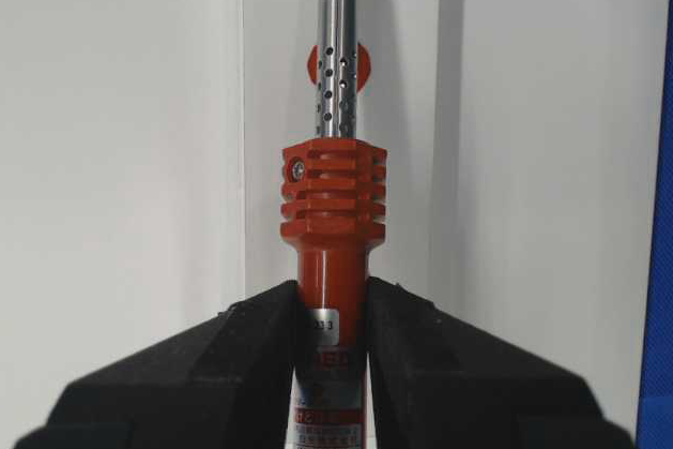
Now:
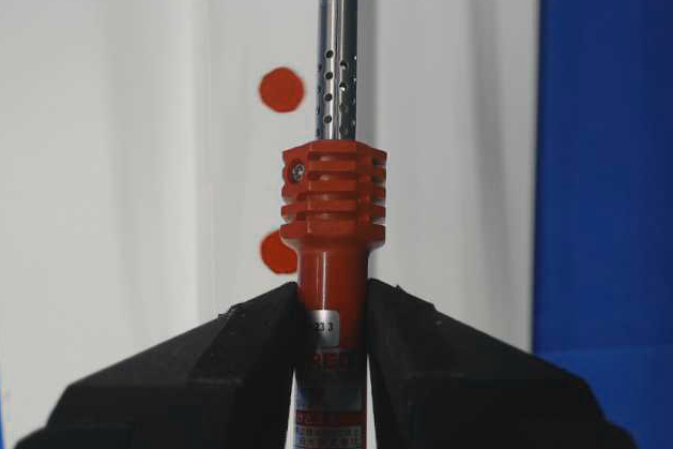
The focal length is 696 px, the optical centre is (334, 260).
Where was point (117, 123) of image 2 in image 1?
[117, 100]
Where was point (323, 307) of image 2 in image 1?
moved
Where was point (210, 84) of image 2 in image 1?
[239, 49]
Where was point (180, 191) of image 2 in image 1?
[199, 189]
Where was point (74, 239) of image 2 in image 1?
[63, 249]
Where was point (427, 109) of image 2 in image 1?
[519, 87]
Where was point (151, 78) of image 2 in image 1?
[162, 41]
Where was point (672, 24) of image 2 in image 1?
out of view
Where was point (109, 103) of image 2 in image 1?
[108, 73]
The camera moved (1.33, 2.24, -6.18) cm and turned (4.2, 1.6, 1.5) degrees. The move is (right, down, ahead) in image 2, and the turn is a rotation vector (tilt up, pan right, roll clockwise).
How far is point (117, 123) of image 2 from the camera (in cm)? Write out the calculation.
In image 1: (117, 100)
Lens distortion: small
Corrected for the turn = (117, 100) rotated by (-4.2, -1.6, -1.5) degrees = (95, 158)
Shift in y = 158 - 123 = 35 px
Pixels from centre = 158 - 260 = -102 px
Depth = (focal length × move down - pixels from centre × move ahead) / shift = (696 × 2.24 - (-102) × (-6.18)) / 35 = (1559.04 - 630.36) / 35 = 928.68 / 35 = 26.5 cm
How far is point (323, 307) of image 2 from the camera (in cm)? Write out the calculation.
In image 1: it moved, so can't triangulate
Estimated depth ≈ 15.0 cm
